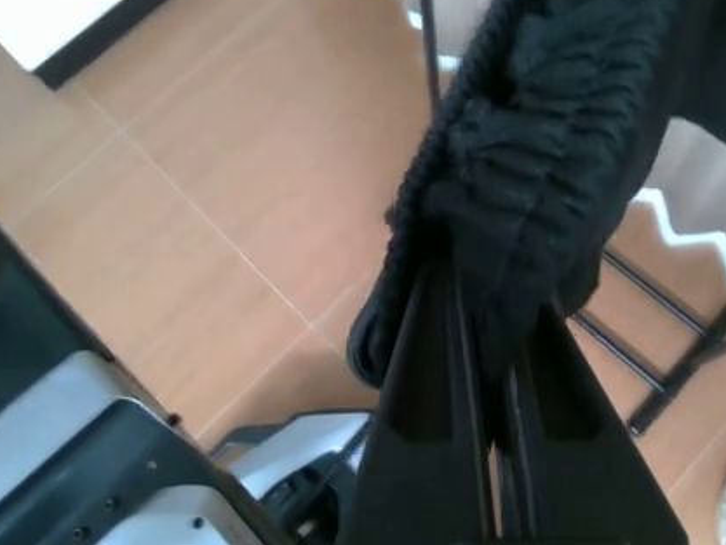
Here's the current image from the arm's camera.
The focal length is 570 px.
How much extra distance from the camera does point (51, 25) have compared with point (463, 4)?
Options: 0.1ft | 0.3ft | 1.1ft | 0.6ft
1.1ft
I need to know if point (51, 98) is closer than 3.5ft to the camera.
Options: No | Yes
No
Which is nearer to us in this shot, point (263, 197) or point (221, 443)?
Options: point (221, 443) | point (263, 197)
point (221, 443)
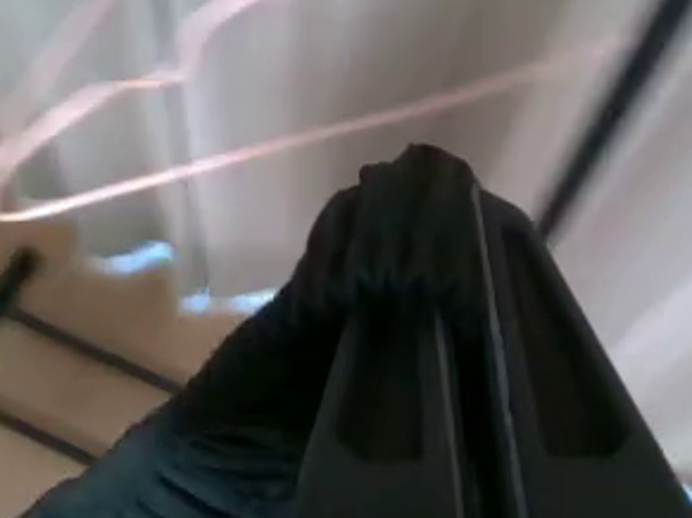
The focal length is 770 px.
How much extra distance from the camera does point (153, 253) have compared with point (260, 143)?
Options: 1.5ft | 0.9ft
1.5ft
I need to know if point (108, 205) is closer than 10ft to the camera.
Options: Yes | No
Yes
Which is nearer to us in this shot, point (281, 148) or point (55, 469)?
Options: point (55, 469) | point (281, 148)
point (281, 148)
